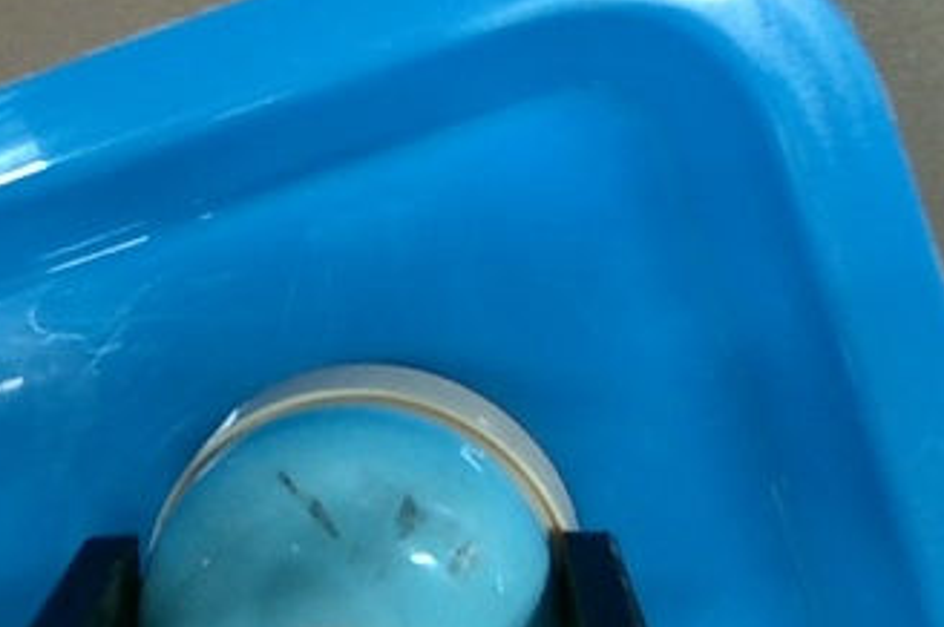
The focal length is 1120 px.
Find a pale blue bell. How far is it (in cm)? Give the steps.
Position in the image: (349, 591)
Endpoints: (143, 605), (557, 619)
Apparent span = √((557 - 143)² + (619 - 605)²) = 414 px
True span ≈ 5.3 cm
Depth = focal length · true span / apparent span = 1120 · 5.3 / 414 = 14.3 cm
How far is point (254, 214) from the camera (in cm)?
17.1
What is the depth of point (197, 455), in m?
0.162
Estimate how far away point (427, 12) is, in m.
0.135
